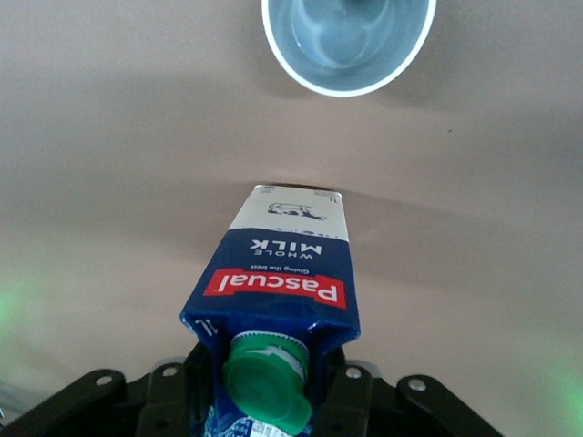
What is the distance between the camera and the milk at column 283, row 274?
14.8 centimeters

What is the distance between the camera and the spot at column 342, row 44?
25.4 centimeters

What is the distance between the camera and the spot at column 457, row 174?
29.3 centimeters

